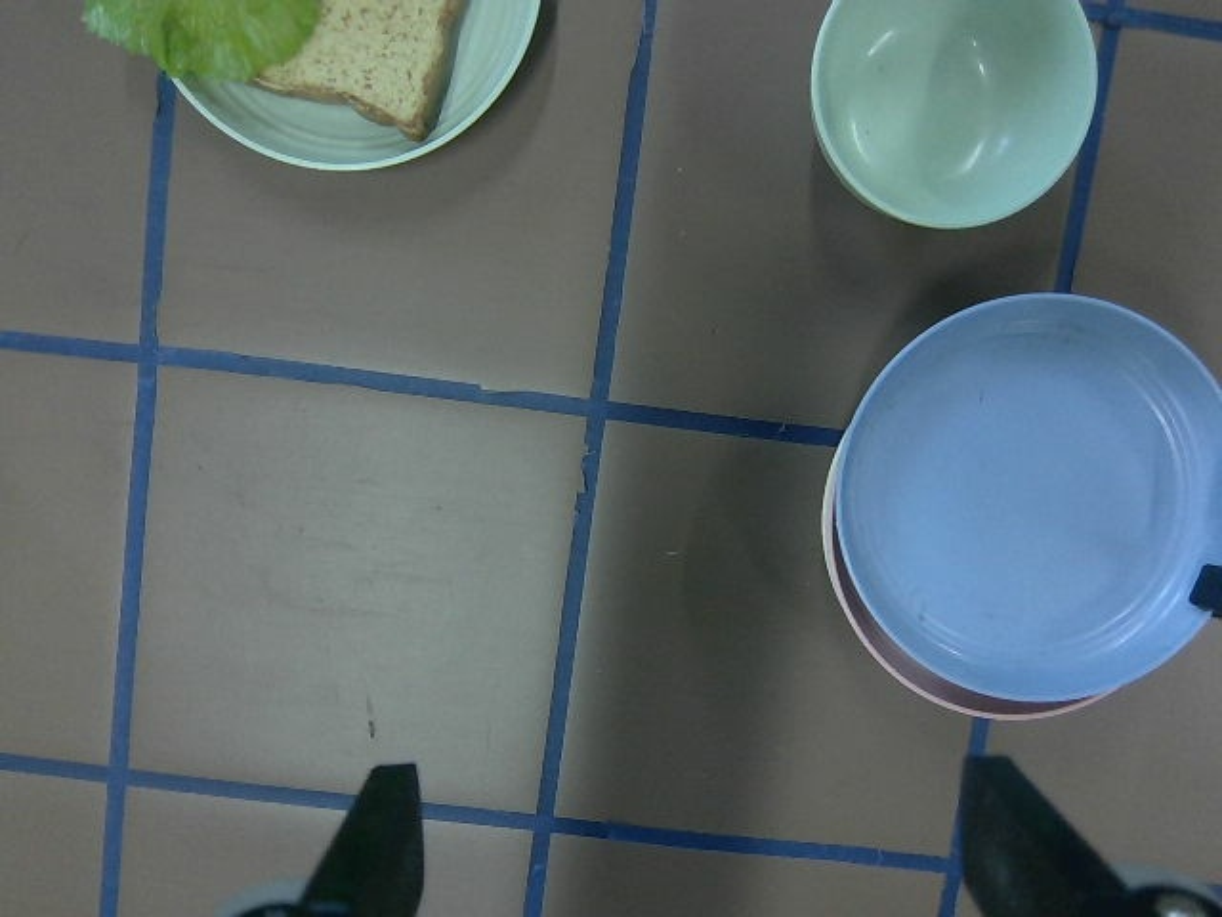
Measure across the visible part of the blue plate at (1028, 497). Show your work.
Physical size: about 21.1 cm
Edges: (1029, 295), (1029, 700)
Apparent size = 700 - 295 = 405 px
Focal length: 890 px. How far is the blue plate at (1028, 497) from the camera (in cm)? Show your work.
Distance from the camera = focal length * physical size / apparent size = 890 * 21.1 / 405 = 46.4 cm
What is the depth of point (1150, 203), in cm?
47.5
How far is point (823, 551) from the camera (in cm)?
50.1
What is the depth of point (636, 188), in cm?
47.0
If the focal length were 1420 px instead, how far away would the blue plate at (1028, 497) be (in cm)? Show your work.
Distance from the camera = focal length * physical size / apparent size = 1420 * 21.1 / 405 = 74.0 cm
